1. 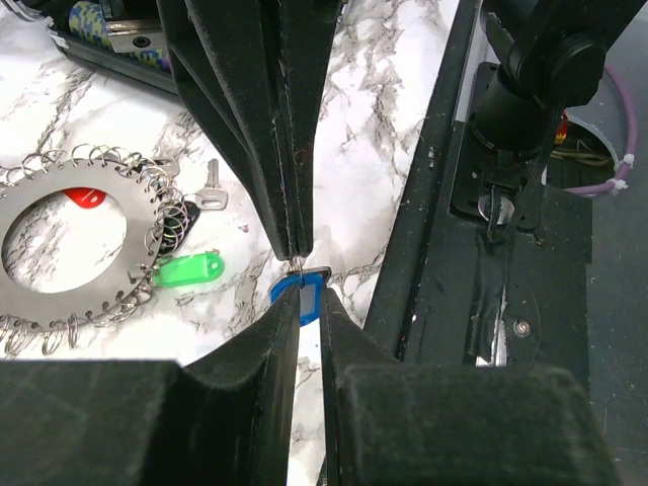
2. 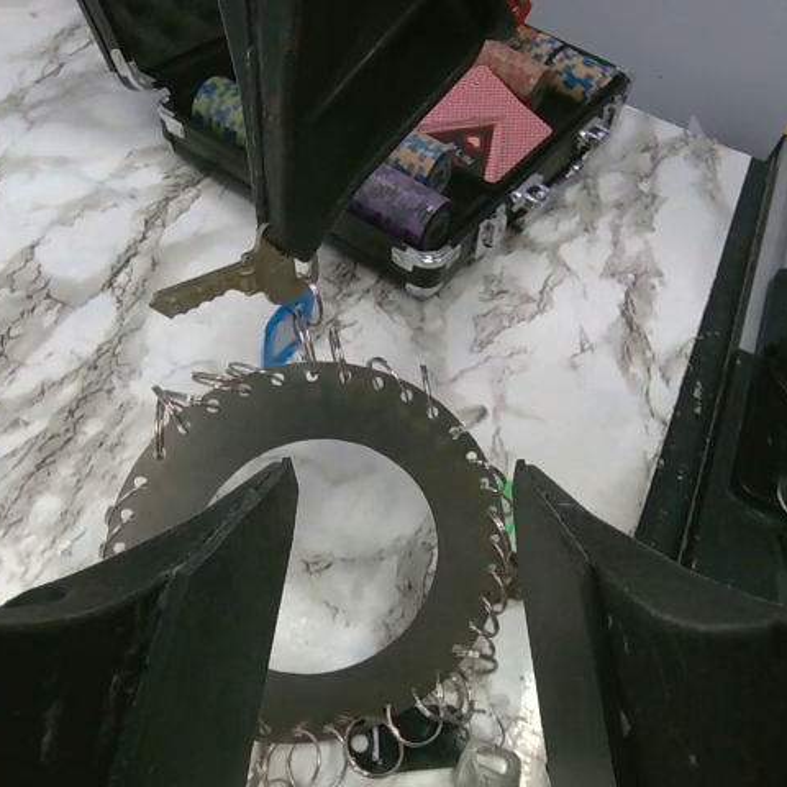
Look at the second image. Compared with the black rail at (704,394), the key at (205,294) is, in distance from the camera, closer.
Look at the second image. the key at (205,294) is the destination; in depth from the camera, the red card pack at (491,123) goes closer
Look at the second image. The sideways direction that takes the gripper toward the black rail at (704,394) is right.
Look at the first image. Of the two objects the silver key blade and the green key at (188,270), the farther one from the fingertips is the silver key blade.
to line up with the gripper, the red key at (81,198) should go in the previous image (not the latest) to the right.
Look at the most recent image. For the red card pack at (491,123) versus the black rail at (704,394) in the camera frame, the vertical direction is up.
